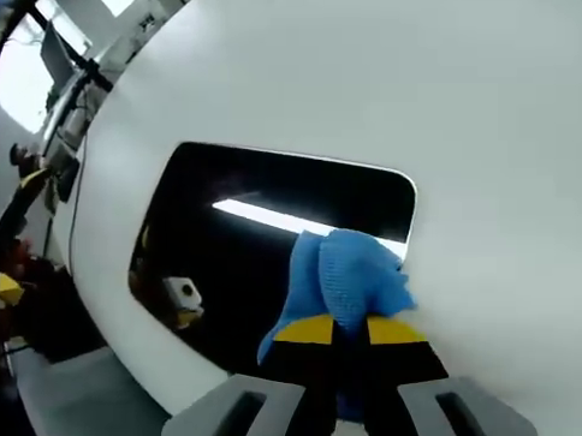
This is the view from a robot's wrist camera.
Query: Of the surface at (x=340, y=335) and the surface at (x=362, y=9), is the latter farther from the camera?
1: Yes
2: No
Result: 1
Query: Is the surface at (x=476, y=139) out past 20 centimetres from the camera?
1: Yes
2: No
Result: 2
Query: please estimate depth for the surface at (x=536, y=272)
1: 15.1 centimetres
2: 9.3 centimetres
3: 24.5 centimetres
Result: 2
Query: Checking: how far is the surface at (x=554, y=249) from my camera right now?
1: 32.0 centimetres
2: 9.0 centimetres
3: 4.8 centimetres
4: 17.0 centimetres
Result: 2
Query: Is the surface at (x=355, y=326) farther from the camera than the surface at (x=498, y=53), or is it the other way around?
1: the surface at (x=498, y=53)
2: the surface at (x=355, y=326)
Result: 1
